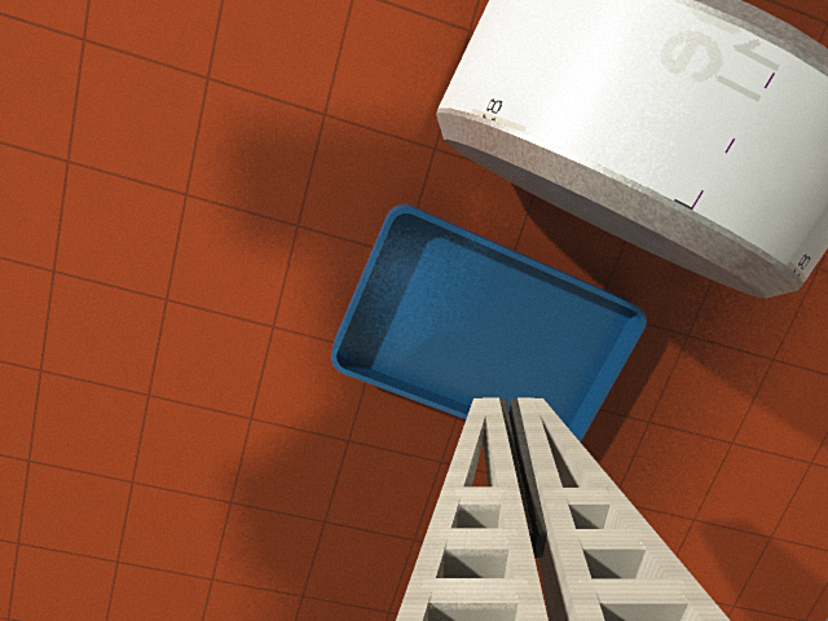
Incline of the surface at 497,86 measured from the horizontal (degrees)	60
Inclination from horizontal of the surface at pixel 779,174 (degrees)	10
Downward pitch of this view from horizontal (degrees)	73
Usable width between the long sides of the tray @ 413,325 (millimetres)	51
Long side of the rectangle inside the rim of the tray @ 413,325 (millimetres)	83
